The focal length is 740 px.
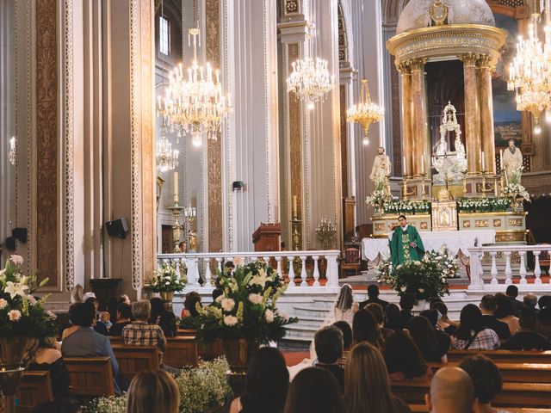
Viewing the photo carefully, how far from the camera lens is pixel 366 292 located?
1422cm

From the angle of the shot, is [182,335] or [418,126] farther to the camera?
[418,126]

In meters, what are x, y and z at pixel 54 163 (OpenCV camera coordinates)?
(-3.42, -0.66, 11.42)

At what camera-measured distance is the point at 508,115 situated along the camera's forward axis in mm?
32969

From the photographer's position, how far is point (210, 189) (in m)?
17.3

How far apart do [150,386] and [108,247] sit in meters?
9.43

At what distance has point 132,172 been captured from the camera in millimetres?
12281

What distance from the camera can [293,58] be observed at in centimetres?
2267

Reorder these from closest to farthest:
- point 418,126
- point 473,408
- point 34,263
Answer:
point 473,408 → point 34,263 → point 418,126

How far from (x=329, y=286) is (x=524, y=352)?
7.97m

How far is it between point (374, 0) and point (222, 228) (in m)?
17.5

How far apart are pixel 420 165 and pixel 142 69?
1321cm

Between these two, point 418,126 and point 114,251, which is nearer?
point 114,251

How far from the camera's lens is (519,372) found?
5500 mm

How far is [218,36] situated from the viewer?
17.6m

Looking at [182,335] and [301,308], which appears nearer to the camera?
[182,335]

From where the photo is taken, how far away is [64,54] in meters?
11.5

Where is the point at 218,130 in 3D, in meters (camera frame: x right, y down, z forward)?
(-1.36, -1.82, 17.59)

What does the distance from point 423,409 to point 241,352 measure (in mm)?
1593

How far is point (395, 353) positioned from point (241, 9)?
15.5 metres

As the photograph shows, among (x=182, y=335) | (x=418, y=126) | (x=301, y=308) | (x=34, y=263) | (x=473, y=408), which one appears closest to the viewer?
(x=473, y=408)

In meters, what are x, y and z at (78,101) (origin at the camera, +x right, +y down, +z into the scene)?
(-3.15, -1.68, 11.83)

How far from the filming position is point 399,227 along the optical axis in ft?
47.2
